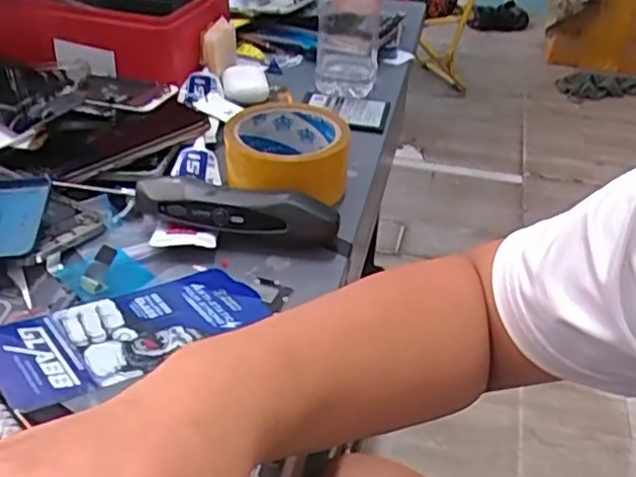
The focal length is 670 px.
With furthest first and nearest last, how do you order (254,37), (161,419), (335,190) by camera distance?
(254,37)
(335,190)
(161,419)

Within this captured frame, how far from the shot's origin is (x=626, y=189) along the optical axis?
0.352 metres

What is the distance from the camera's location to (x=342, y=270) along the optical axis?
46.6cm

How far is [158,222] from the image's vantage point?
474 mm

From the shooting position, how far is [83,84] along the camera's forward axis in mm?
621

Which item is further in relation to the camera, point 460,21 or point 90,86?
point 460,21

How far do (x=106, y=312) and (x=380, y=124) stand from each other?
33.0cm

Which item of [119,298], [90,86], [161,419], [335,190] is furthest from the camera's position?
[90,86]

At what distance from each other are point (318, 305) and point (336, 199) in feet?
0.630

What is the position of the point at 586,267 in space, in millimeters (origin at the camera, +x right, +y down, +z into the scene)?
(141, 15, 355)

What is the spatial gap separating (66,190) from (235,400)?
0.978 feet

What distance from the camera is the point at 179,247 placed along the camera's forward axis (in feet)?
1.490

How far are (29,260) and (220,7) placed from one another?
37.4 centimetres

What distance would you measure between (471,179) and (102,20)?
1499 mm

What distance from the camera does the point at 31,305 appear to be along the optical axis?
1.359 ft

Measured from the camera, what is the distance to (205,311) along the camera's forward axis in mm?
411

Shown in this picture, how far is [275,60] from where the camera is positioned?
0.729 metres

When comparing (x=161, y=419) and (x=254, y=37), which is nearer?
(x=161, y=419)

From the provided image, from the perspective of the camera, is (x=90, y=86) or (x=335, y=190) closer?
(x=335, y=190)

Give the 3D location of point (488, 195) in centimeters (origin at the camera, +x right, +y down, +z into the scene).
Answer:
(48.3, -12.2, 191.7)

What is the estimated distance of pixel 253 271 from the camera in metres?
0.453

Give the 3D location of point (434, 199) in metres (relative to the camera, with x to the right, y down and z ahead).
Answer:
(0.327, -0.110, 1.902)

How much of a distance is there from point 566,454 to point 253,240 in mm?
990
